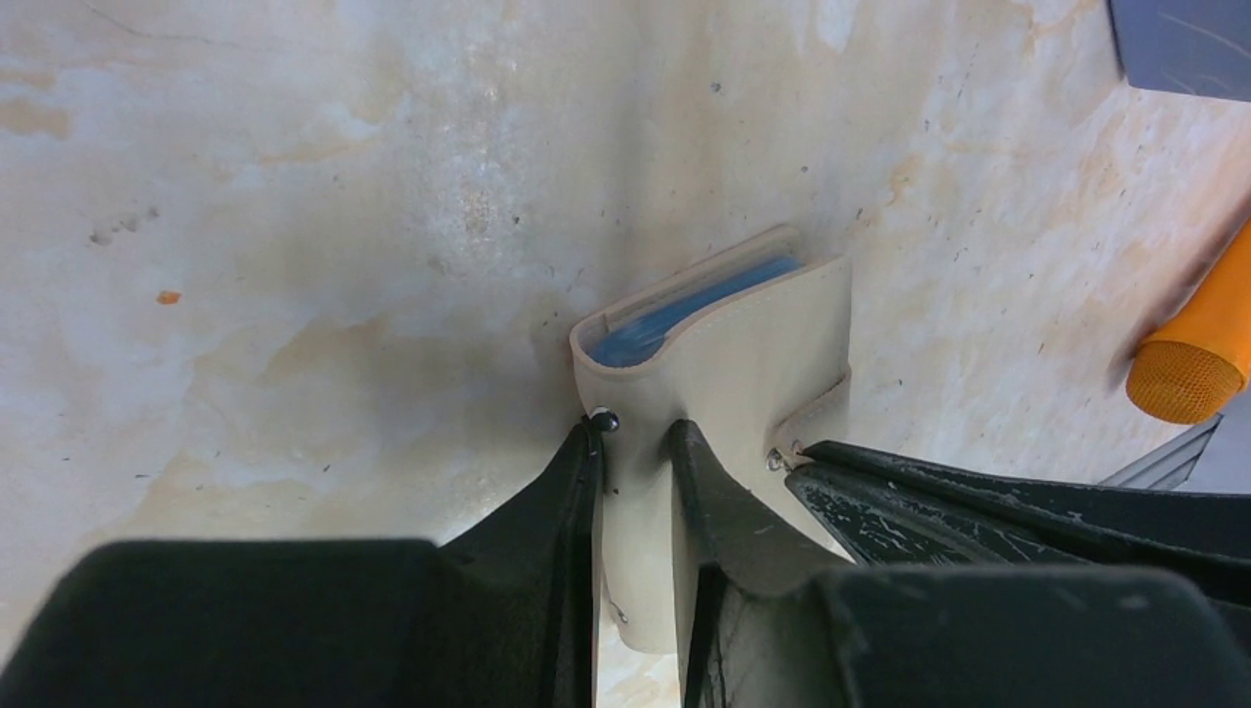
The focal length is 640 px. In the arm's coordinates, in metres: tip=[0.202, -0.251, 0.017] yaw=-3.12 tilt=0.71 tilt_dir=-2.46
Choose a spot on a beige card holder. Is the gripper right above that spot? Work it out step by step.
Beige card holder: pixel (748, 375)
Where the gripper would land: (635, 436)
Gap right in the image ~ 0.027 m
Gap up in the image ~ 0.011 m
Image right, in the arm's axes = (cos(yaw), sin(yaw)) = (cos(-3.12), sin(-3.12)) = (-1.000, -0.022)
Image up, in the arm's axes = (-sin(yaw), cos(yaw)) = (0.022, -1.000)
Move = gap right * image right + gap up * image up = 0.027 * (-1.000, -0.022) + 0.011 * (0.022, -1.000) = (-0.027, -0.012) m
Target = tip + move = (0.202, -0.251) + (-0.027, -0.012) = (0.175, -0.263) m
Distance to move = sqrt((-0.027)**2 + (-0.012)**2) = 0.030 m
Lined up (within 0.02 m)? 0.030 >= 0.02, so no
